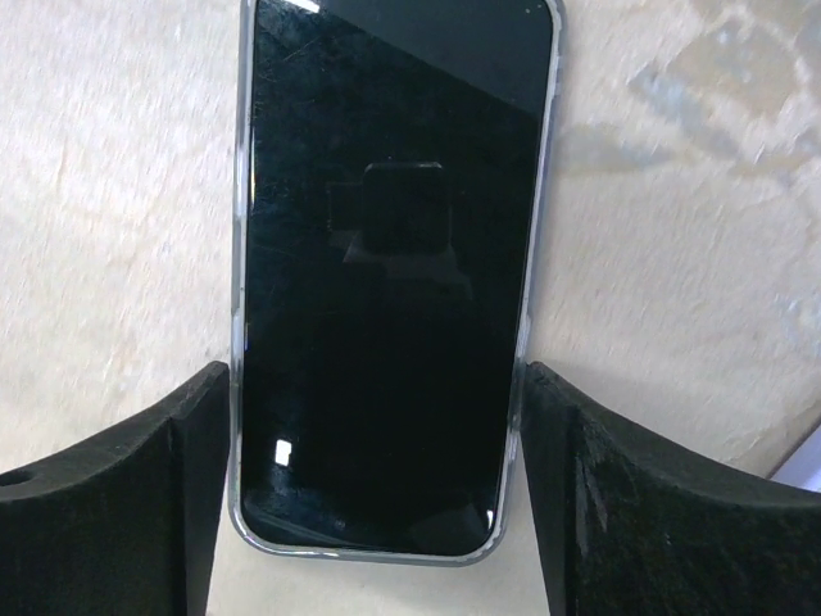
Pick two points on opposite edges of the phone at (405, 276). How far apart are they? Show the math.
Real span ≈ 7.4 cm
Opposite edges: (236, 268), (527, 283)
Span in pixels = √((527 - 236)² + (283 - 268)²) = 291 px
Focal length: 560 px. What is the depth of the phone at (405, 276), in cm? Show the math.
Distance from the camera = focal length × real span / span in pixels = 560 × 7.4 / 291 = 14.2 cm
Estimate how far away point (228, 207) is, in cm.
14.9
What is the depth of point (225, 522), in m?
0.169
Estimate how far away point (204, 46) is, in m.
0.142
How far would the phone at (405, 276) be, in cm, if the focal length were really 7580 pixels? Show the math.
Distance from the camera = focal length × real span / span in pixels = 7580 × 7.4 / 291 = 192.8 cm
